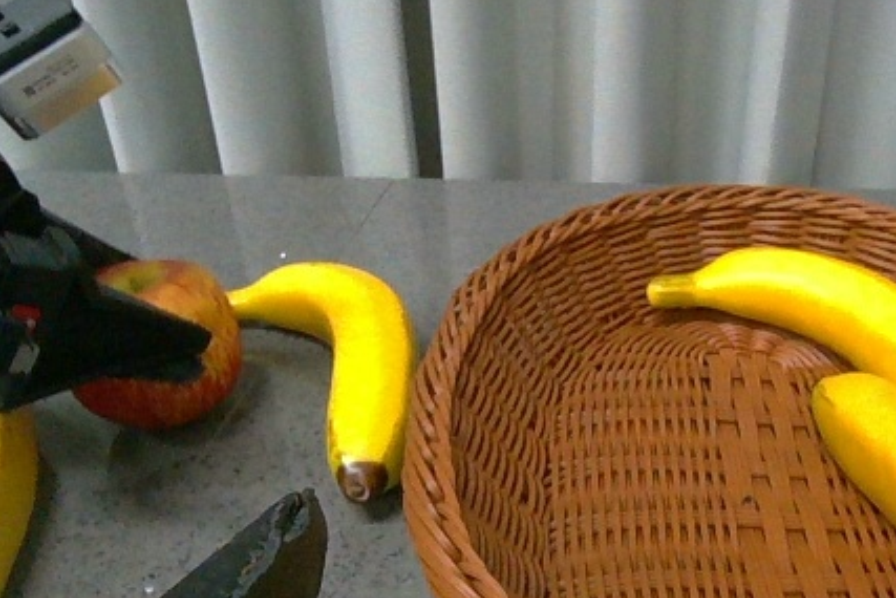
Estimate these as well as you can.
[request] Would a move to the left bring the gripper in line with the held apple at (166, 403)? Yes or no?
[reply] Yes.
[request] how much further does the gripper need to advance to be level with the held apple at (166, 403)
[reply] Something like 7.9 in.
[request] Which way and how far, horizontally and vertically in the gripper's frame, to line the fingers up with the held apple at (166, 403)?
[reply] It's 6.8 in left and 5.1 in down.
